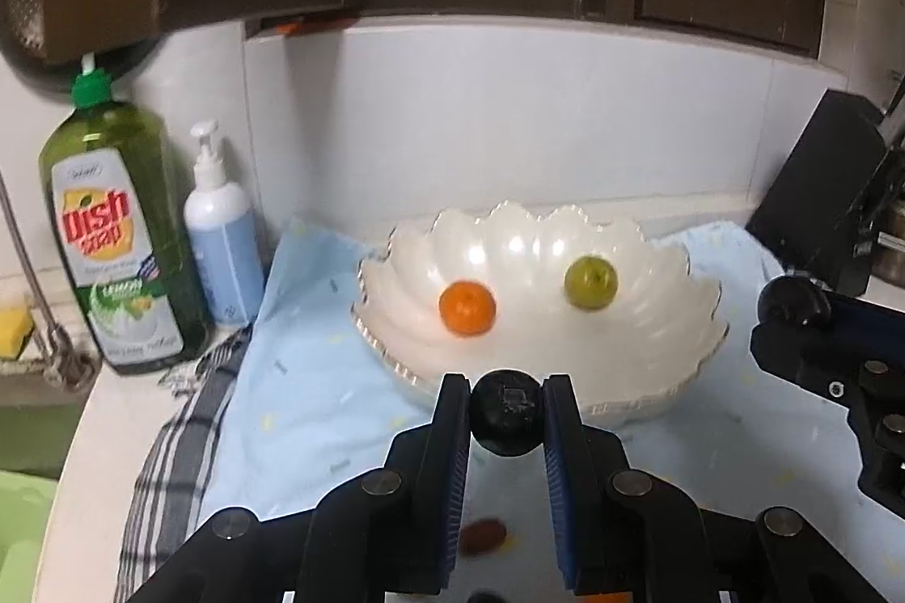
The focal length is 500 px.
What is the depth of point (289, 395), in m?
0.338
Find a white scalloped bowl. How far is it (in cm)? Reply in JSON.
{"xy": [630, 356], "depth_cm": 39.1}
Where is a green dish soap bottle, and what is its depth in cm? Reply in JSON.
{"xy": [104, 166], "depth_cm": 25.8}
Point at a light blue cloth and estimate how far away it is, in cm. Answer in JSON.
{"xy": [315, 415], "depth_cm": 32.5}
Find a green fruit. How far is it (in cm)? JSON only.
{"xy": [589, 280], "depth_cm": 42.7}
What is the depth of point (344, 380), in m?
0.362
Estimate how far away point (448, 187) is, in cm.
48.2
